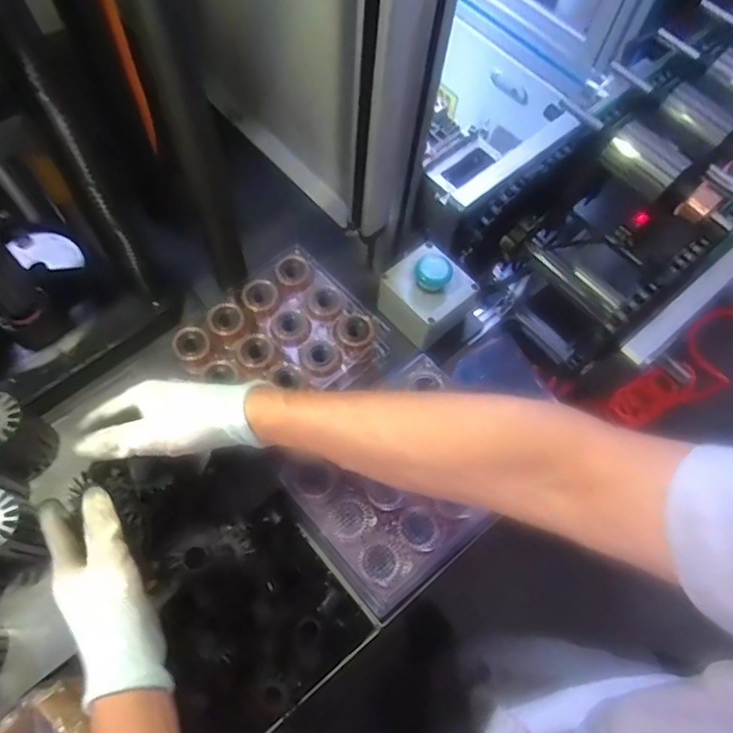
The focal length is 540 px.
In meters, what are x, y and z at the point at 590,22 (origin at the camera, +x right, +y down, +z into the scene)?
(0.333, -0.510, 0.870)

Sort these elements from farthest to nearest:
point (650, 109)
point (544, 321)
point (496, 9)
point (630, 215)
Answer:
point (544, 321) > point (496, 9) > point (630, 215) > point (650, 109)

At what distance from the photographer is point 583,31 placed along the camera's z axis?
88.1 centimetres

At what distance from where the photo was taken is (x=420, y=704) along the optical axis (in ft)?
3.36

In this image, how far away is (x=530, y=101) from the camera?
1019 mm

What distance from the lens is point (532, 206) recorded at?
0.87 metres

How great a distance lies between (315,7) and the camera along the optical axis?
1.717ft

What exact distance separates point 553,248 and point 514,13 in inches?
15.63

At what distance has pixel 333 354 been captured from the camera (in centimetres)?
54.3

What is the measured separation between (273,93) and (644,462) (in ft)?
1.89

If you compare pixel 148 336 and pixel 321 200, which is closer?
pixel 148 336

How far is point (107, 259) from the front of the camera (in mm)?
538

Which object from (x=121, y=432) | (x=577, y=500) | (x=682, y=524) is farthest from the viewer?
(x=121, y=432)

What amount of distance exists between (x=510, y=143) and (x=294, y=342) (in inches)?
30.74

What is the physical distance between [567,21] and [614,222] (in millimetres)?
325

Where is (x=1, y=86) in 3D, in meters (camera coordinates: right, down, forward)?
(-0.251, -0.191, 0.373)

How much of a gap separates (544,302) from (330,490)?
41.48 inches

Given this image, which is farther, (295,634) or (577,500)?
(295,634)

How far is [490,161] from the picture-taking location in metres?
0.71

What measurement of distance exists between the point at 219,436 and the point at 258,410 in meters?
0.04

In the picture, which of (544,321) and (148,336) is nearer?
(148,336)

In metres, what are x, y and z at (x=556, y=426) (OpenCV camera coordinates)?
(0.106, 0.035, 0.303)

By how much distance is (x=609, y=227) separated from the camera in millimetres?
878
